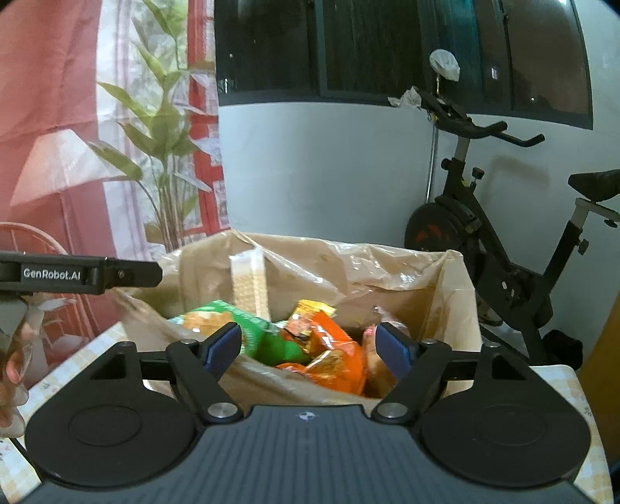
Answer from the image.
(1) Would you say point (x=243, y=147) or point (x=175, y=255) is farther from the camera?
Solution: Point (x=243, y=147).
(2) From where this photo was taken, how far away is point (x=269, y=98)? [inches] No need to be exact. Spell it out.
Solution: Forty-three inches.
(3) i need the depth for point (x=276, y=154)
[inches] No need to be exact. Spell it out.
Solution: Forty-four inches.
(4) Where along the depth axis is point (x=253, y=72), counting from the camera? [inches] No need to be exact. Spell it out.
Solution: Forty-four inches.
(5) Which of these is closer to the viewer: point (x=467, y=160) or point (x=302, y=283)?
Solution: Point (x=302, y=283).
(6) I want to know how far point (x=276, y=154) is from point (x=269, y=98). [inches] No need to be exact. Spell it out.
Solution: Ten inches.
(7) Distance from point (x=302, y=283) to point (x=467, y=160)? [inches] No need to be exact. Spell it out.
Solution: Forty-nine inches.
